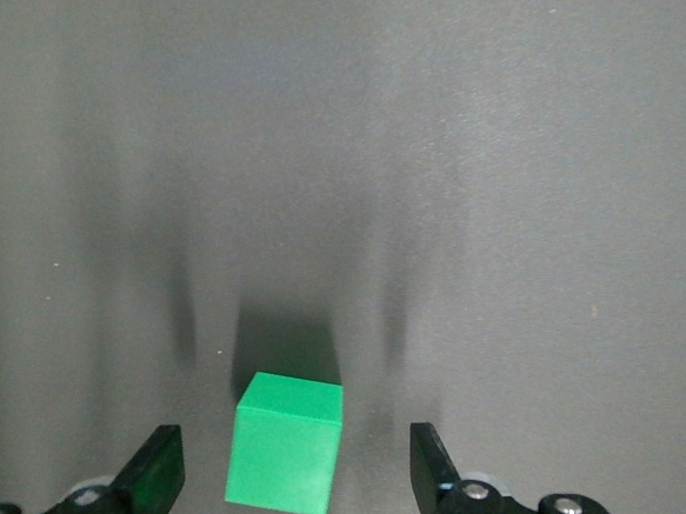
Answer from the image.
Q: Can you tell me how I should move the hand, sideways, vertically and forward or back, to get to the green cube in cm? No need to be exact. Number only. Positive means right and up and forward.
A: [0, 2, -1]
